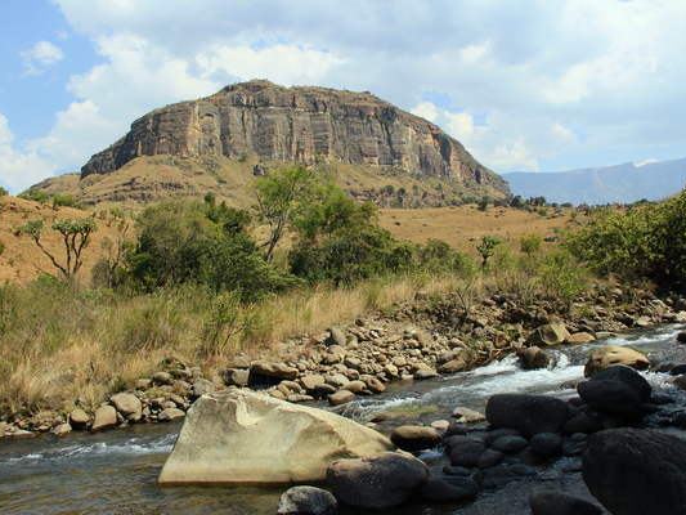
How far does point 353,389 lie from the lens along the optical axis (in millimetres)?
9466

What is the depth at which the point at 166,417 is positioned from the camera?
8.34m

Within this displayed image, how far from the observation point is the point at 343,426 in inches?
222

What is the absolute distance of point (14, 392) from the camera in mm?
8255

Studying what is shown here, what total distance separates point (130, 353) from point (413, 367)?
629cm

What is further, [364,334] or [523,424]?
[364,334]

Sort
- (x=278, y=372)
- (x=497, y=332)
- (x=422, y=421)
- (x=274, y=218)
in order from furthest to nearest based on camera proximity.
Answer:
(x=274, y=218) > (x=497, y=332) > (x=278, y=372) > (x=422, y=421)

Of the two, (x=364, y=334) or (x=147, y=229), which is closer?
(x=364, y=334)

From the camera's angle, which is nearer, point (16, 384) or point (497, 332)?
point (16, 384)

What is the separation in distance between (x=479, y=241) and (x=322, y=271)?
24439 mm

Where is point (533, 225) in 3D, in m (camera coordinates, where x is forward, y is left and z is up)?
(48.83, -19.61, 3.24)

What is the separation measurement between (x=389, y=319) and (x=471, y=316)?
2.31 m

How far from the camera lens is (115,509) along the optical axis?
4809mm

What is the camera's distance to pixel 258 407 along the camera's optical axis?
19.4 feet

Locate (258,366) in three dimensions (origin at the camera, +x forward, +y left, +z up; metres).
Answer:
(10.09, 1.83, -2.34)

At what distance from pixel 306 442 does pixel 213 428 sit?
124 cm

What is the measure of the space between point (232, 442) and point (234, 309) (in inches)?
218

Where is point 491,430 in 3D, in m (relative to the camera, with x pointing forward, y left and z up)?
(6.30, -1.97, -2.31)

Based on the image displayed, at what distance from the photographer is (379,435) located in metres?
5.93

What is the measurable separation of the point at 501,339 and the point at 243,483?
8771 mm

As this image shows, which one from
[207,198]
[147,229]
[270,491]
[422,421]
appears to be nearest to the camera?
[270,491]

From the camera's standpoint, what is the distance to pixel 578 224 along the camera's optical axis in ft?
137

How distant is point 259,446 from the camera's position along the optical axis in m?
5.56
